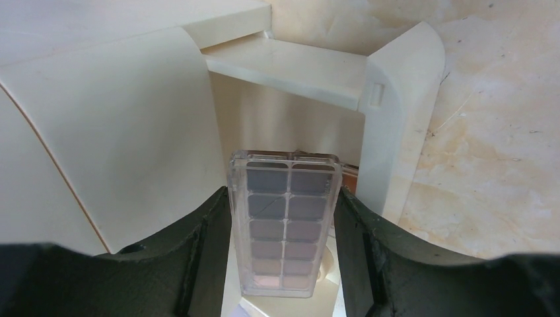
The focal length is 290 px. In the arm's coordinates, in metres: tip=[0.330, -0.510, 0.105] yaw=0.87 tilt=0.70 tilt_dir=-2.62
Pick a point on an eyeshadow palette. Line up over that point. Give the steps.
Eyeshadow palette: at (282, 184)
Where the gripper would land: (284, 195)
Error right in the image ≈ 0.003 m
Error up in the image ≈ 0.013 m
Image right, in the arm's axes = (cos(yaw), sin(yaw)) = (cos(0.87), sin(0.87)) = (0.645, 0.764)
Image up, in the arm's axes = (-sin(yaw), cos(yaw)) = (-0.764, 0.645)
Move = error right × image right + error up × image up = 0.003 × (0.645, 0.764) + 0.013 × (-0.764, 0.645) = (-0.008, 0.011) m
New position = tip + move = (0.330, -0.510) + (-0.008, 0.011) = (0.322, -0.499) m
Distance to move = √((-0.008)² + 0.011²) = 0.014 m
Lined up already (within 0.02 m)? 0.014 < 0.02, so yes
